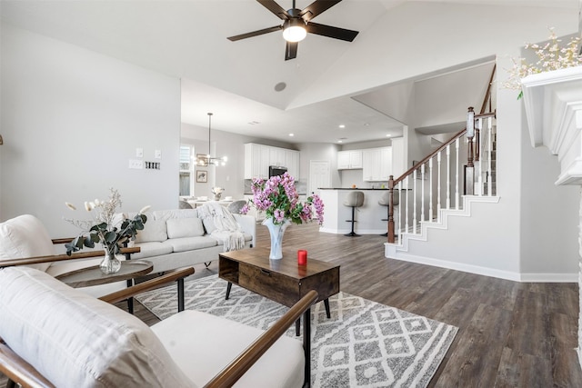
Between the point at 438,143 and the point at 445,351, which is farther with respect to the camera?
the point at 438,143

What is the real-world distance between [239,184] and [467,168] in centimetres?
567

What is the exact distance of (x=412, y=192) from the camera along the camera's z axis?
6.33 meters

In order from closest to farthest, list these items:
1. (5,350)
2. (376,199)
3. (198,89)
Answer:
(5,350)
(198,89)
(376,199)

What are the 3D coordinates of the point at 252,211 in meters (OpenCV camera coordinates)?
(-1.07, 0.48, 7.52)

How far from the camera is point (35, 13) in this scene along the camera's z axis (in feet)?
9.41

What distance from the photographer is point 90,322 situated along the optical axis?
513mm

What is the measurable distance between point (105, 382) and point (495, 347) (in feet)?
7.37

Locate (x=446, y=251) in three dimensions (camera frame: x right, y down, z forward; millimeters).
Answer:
(2047, 756, 3602)

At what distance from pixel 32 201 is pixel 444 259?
505 centimetres

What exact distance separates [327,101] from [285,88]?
823 millimetres

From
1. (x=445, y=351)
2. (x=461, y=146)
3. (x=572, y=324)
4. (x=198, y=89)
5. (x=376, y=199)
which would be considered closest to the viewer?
(x=445, y=351)

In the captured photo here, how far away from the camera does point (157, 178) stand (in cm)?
404

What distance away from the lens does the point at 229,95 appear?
4.82 m

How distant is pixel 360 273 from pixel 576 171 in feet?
8.93

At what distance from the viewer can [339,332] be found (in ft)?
6.50

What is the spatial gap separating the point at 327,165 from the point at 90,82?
7172 mm

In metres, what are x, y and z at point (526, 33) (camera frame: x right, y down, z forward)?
(2.72, -1.85, 3.14)

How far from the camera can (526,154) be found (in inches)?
121

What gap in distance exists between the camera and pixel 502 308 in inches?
93.7

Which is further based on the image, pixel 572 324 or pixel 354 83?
pixel 354 83

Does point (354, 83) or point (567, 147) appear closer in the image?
point (567, 147)

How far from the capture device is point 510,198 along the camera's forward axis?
10.3 ft
